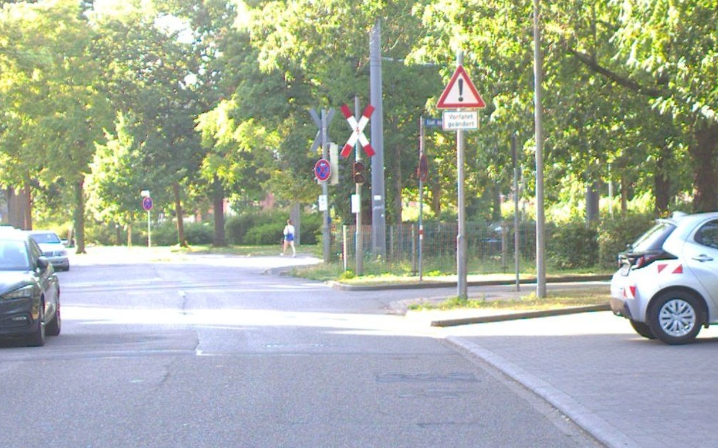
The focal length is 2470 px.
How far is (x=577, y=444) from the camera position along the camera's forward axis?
17.3 m

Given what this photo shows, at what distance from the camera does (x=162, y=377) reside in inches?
956

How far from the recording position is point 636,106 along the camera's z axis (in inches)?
2240

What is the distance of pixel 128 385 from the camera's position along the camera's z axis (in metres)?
23.5

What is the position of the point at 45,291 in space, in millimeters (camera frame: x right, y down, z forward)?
(-3934, 846, 31081)

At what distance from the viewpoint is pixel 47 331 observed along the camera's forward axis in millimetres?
30937

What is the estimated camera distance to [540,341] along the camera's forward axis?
98.1ft

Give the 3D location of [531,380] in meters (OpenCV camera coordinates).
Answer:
(1.69, 1.52, 24.06)

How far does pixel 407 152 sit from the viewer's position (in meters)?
71.8

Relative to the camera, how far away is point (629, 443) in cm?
1698

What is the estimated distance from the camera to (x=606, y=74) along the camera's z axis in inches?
2193

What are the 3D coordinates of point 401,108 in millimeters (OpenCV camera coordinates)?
(1189, -3206, 69215)
